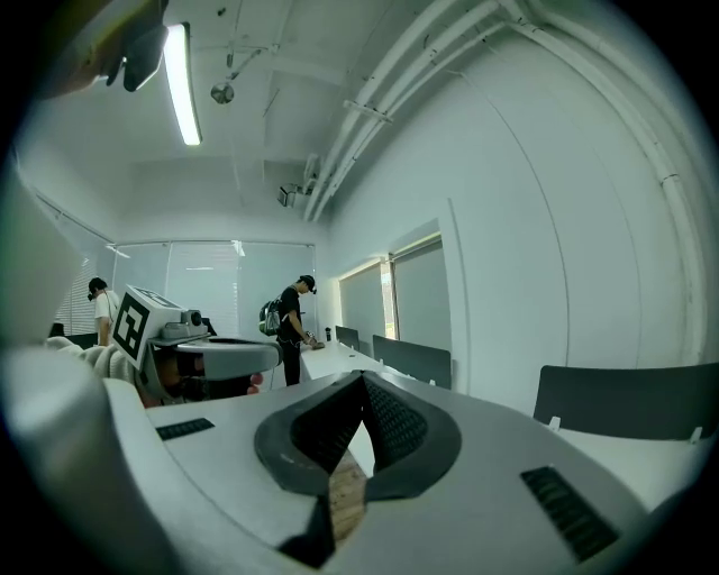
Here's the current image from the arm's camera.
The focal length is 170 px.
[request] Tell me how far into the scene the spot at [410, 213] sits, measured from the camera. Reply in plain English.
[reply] I'd estimate 1.2 m.
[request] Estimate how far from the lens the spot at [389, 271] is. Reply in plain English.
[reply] Around 1.7 m.
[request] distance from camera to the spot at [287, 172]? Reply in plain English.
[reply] Maybe 2.6 m.
